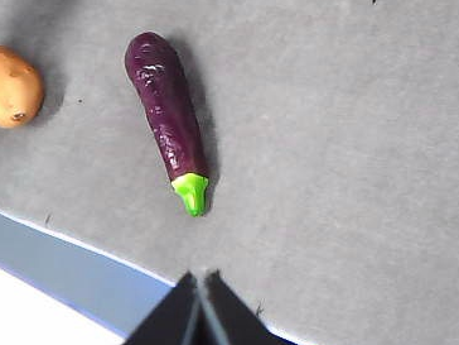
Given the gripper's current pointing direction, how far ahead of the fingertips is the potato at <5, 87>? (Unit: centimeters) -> approximately 39.3 centimeters
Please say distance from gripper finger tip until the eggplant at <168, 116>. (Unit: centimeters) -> approximately 32.2 centimeters
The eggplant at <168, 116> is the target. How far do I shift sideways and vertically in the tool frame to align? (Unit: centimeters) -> 2.8 centimeters left, 4.7 centimeters down
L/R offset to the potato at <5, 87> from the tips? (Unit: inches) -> 7.1 inches left
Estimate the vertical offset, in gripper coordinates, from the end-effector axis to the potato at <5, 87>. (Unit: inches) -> 1.6 inches down
